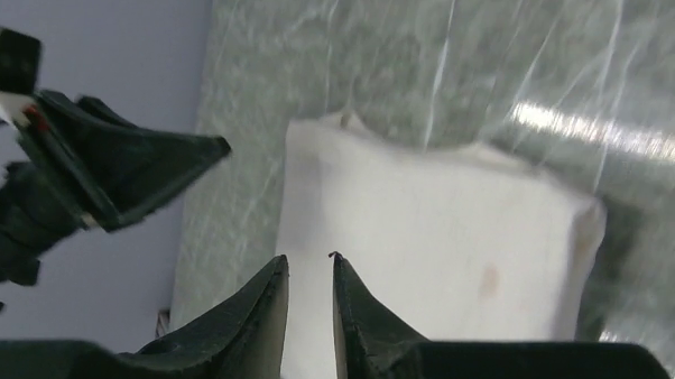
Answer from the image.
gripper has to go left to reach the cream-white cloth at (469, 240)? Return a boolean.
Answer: False
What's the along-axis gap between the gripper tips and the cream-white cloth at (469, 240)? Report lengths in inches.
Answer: 2.2 in.
